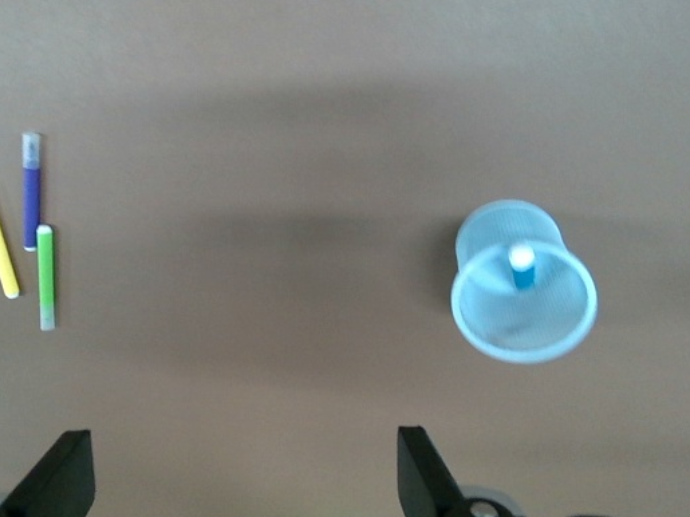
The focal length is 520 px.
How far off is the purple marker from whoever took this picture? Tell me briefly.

Roughly 52.6 centimeters from the viewpoint.

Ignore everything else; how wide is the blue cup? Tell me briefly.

It's about 8.7 centimeters across.

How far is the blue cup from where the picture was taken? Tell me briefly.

Depth: 42.3 centimeters.

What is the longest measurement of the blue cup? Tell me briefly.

Looks like 13.1 centimeters.

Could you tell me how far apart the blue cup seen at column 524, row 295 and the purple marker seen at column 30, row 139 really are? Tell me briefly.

Somewhere around 49.0 centimeters.

